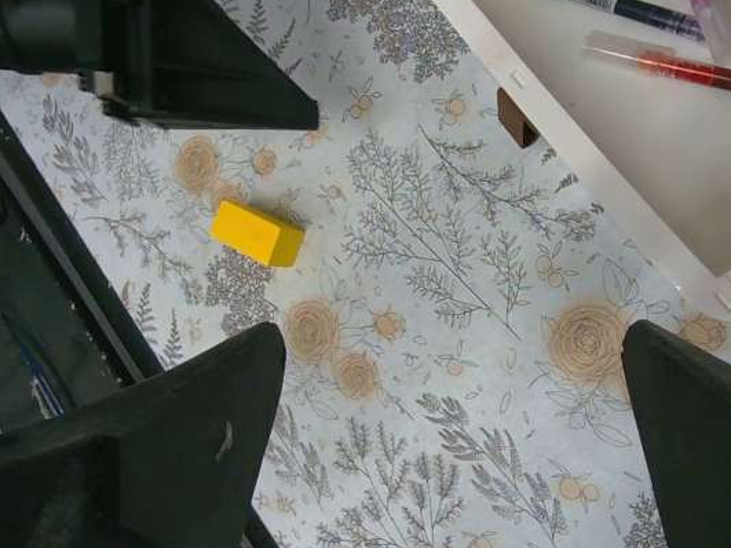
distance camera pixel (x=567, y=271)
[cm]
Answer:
Approximately 30.7 centimetres
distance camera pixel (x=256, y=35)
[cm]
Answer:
Approximately 41.3 centimetres
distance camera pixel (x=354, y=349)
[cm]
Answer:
Approximately 36.9 centimetres
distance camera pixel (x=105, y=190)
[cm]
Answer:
Approximately 47.5 centimetres
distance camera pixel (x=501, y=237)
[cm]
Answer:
Approximately 32.6 centimetres
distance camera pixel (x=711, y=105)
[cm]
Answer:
Approximately 27.3 centimetres
